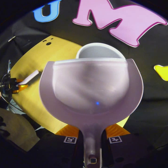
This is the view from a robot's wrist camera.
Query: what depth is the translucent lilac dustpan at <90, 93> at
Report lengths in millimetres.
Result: 157 millimetres
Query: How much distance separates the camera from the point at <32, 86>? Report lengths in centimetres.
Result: 43.0 centimetres
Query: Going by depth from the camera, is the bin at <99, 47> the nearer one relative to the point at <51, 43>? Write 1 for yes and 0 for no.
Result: 1
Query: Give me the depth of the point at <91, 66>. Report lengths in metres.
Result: 0.160 metres
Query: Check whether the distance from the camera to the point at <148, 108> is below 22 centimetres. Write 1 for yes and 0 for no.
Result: 0
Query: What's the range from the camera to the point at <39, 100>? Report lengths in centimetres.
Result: 40.9 centimetres
